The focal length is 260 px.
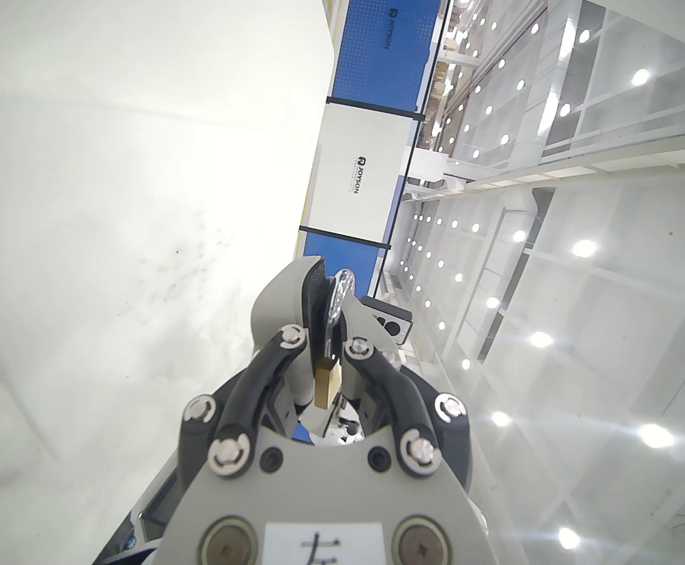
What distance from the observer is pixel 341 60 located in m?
2.504

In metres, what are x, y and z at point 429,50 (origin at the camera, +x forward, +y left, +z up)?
(2.349, -0.938, 2.246)

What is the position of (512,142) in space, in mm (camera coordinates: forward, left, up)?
(8485, -6187, 4817)

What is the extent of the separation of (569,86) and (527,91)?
4.889 ft

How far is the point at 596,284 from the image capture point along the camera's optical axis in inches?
216.84

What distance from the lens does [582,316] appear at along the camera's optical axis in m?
5.730

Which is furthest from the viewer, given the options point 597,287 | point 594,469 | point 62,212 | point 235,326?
point 597,287

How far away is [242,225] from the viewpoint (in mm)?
305

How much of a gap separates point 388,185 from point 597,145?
662.6 centimetres

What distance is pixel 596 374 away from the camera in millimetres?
5145

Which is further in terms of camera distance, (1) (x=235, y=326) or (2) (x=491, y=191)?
(2) (x=491, y=191)

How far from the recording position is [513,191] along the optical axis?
879.0cm

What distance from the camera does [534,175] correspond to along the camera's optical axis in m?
6.909

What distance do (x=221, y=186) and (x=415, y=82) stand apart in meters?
3.056

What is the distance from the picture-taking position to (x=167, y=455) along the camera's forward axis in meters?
0.281

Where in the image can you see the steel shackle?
(340, 291)

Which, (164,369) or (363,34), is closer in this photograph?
(164,369)

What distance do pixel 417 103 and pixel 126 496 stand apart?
321.4cm
